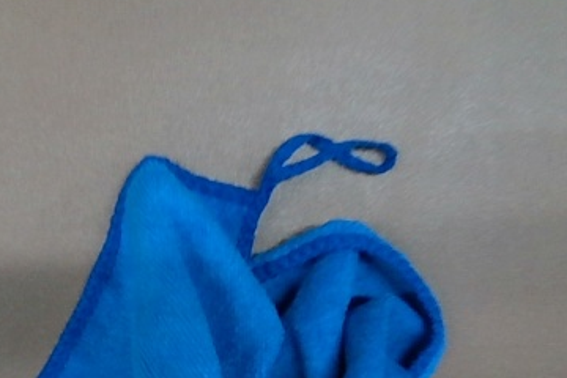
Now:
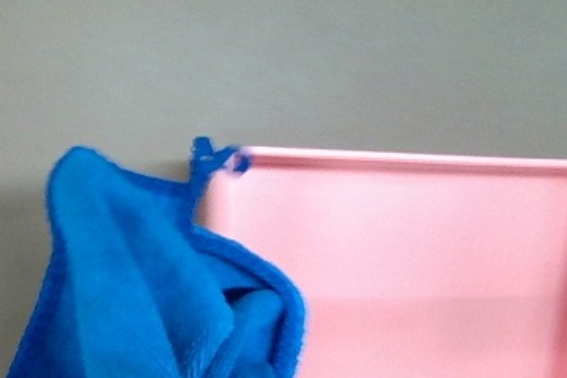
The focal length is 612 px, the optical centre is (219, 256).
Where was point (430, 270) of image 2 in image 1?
out of view
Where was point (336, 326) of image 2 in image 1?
out of view
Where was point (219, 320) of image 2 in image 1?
moved
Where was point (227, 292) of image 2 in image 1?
moved
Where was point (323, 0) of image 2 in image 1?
out of view
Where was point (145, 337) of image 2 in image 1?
moved
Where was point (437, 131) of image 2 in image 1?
out of view
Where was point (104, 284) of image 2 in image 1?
moved
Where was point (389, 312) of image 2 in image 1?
out of view
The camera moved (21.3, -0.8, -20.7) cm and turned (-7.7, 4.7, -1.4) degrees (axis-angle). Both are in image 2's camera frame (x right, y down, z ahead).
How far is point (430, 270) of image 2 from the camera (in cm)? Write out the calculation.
Match in image 1: out of view, so can't triangulate
Estimated depth ≈ 47.2 cm
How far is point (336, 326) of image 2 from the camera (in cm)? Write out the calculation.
Match in image 1: out of view, so can't triangulate
Estimated depth ≈ 46.7 cm
